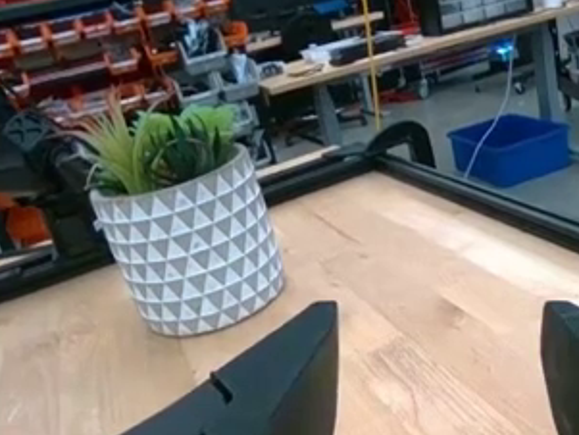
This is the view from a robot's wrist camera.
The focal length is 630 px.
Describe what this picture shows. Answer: A potted plant in a grey and white triangle-patterned pot sits on a wooden table in a workshop, with dark gripper fingers in the foreground.
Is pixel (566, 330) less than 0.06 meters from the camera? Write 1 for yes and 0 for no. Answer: 0
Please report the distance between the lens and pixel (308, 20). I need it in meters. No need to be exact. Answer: 3.40 meters
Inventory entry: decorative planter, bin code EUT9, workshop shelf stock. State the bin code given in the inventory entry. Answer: The bin code is EUT9.
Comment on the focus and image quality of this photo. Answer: The photo is well lit but somewhat soft and low in resolution.
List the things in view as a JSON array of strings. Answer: ["potted plant", "wooden tabletop", "black gripper fingers", "black frame rail", "blue bin", "orange storage bins", "grey storage bins", "workbench"]
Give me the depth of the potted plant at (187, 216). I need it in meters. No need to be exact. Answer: 0.48 meters
